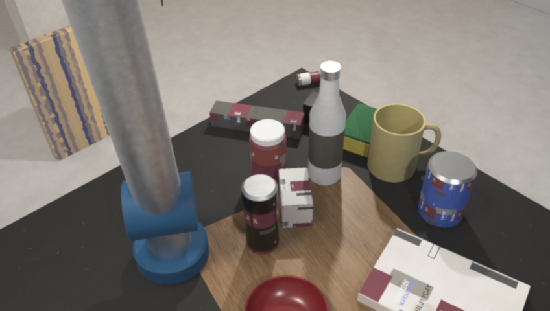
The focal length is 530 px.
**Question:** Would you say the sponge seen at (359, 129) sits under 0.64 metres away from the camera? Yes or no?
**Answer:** No.

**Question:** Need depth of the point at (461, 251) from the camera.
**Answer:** Roughly 0.841 metres.

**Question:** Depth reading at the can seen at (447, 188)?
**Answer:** 0.814 metres from the camera.

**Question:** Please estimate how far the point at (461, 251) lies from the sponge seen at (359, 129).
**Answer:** Approximately 0.292 metres.

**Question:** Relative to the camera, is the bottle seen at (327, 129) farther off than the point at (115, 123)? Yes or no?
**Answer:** Yes.

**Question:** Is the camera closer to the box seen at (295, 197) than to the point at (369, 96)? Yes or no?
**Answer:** Yes.

